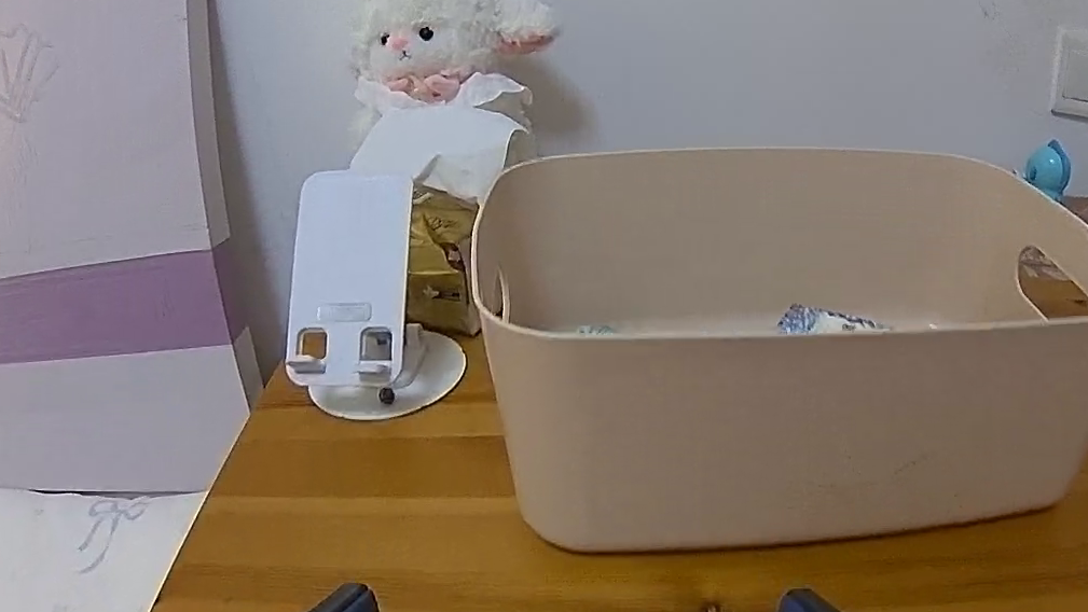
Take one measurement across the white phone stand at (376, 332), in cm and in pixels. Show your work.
True size: about 13.4 cm
Edges: (373, 419), (384, 176)
Size in pixels = sqrt((384 - 373)^2 + (419 - 176)^2) = 243 px
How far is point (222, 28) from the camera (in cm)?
61.5
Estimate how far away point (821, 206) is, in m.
0.437
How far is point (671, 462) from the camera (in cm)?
29.4
